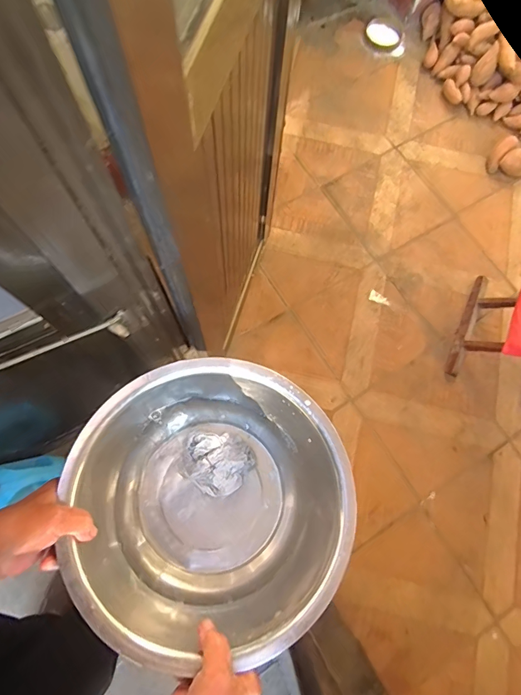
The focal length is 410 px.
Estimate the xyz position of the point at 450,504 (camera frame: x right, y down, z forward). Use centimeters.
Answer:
(48.0, 39.7, 102.9)

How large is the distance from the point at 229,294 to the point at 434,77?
43.81 inches

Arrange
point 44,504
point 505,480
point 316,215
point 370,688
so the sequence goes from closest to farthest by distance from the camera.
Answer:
point 44,504, point 370,688, point 505,480, point 316,215

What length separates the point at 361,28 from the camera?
146.4cm

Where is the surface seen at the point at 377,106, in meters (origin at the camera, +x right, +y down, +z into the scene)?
(0.399, -0.820, 1.383)

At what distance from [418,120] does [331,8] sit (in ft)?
2.145

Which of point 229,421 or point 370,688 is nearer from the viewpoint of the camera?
point 229,421

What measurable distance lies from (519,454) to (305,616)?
0.872 metres

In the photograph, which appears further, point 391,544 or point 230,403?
point 391,544

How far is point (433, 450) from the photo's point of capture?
1065 millimetres

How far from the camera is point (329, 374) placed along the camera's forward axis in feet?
3.636

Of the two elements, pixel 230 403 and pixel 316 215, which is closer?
pixel 230 403

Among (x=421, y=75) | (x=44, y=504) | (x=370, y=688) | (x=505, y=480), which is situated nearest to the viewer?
(x=44, y=504)

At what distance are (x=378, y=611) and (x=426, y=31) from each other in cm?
185.0

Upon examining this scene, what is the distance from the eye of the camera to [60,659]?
2.058 ft

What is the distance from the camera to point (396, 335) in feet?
3.784

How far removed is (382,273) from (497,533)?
0.743 metres

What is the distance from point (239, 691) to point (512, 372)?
1.043 m

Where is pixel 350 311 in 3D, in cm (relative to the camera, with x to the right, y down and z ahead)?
(25.8, -10.5, 116.5)

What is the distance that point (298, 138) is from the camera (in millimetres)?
1344

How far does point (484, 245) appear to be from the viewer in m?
1.226

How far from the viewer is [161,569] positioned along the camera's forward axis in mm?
545

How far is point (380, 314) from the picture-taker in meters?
1.164
